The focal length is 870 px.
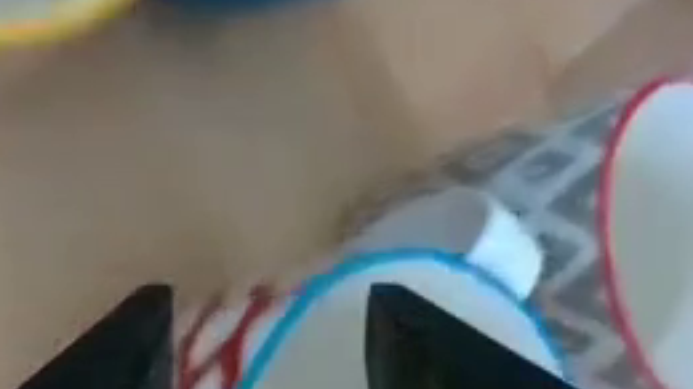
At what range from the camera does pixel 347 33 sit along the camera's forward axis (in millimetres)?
298

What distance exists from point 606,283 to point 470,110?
0.654 feet

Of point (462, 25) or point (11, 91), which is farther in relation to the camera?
point (462, 25)

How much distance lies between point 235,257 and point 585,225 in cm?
10.2

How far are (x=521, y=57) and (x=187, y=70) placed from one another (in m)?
0.207

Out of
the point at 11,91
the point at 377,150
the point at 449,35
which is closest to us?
the point at 11,91

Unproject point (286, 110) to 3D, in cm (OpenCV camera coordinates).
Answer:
(-2.0, -2.7, 27.5)

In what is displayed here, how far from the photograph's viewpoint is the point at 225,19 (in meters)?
0.267

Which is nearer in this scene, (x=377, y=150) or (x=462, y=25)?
(x=377, y=150)

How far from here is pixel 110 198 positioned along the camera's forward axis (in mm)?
233

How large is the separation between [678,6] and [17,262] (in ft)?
1.344

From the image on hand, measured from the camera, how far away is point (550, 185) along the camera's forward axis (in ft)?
0.698

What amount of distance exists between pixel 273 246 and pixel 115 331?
0.588 ft

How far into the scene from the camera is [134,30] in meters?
0.249

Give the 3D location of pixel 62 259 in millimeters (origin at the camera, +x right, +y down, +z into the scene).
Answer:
(-76, 18, 223)

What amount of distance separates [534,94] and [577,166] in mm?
216

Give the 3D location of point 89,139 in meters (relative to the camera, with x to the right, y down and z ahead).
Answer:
(-0.072, -0.015, 0.232)

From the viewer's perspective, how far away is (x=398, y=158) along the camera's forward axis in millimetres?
302

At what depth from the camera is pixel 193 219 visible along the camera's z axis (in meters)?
0.248

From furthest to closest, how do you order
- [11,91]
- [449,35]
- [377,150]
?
[449,35]
[377,150]
[11,91]

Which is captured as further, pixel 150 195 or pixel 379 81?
pixel 379 81

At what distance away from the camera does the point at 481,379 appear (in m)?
0.082

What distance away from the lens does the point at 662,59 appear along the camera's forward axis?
0.487 meters
